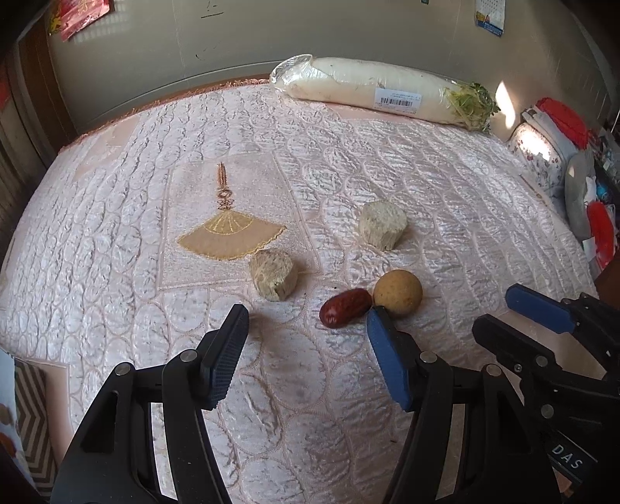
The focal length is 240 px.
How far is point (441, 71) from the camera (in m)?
0.526
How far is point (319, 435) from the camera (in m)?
0.094
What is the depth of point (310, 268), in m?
0.147
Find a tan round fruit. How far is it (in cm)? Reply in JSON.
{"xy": [397, 293], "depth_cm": 11.8}
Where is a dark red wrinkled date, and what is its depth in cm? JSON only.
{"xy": [349, 305], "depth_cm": 12.1}
